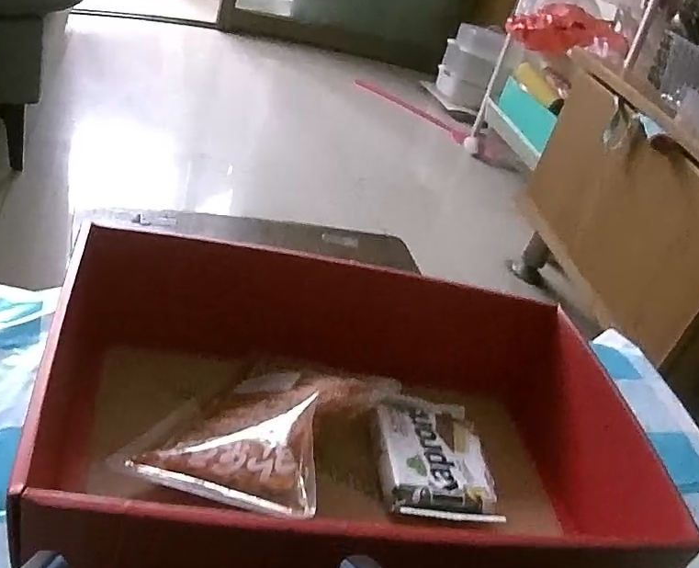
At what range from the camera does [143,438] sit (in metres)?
0.298

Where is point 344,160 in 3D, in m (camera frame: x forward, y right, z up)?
(1.310, -0.003, 0.238)

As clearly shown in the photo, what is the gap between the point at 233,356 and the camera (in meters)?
0.370

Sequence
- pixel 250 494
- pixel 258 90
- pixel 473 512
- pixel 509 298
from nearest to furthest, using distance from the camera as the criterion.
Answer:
pixel 250 494
pixel 473 512
pixel 509 298
pixel 258 90

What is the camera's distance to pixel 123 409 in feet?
1.029

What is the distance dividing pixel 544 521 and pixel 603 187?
0.665m

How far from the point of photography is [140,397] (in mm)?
324

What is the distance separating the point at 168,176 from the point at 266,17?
96.9 centimetres

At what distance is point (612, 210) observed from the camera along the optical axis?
0.878m

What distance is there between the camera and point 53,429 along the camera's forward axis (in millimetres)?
233

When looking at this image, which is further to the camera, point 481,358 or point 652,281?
point 652,281

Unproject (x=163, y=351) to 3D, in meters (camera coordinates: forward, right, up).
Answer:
(0.358, -0.100, -0.036)

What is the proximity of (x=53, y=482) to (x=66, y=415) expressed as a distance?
1.54 inches

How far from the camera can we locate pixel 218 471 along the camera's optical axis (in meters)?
0.262

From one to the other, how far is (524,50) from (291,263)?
1.184 meters

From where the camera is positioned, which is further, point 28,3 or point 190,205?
point 190,205

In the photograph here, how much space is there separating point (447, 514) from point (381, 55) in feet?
6.086

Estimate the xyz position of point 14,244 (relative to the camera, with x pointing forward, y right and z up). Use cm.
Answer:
(81.1, -42.7, 6.2)

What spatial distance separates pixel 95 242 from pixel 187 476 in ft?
0.440

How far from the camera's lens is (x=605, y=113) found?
90.5 cm

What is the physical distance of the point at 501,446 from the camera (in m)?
0.385

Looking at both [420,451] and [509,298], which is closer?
[420,451]

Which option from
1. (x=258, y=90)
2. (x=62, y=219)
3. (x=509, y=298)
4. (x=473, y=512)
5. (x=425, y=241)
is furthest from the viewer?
(x=258, y=90)
